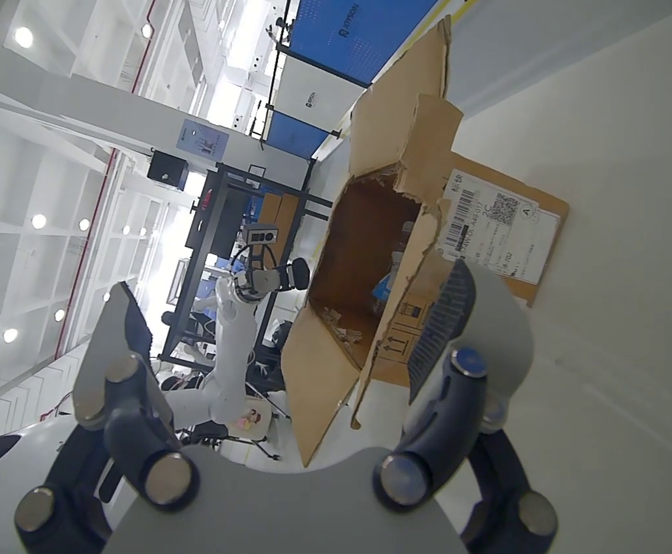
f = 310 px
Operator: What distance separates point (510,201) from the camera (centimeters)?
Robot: Roughly 32.5 centimeters
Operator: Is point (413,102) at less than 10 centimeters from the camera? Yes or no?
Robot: No
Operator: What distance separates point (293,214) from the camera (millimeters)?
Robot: Roughly 1168 millimeters
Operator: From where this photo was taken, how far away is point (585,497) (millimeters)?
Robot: Roughly 265 millimeters
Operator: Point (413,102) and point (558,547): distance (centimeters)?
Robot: Roughly 41.6 centimeters
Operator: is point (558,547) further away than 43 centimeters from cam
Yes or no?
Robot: No
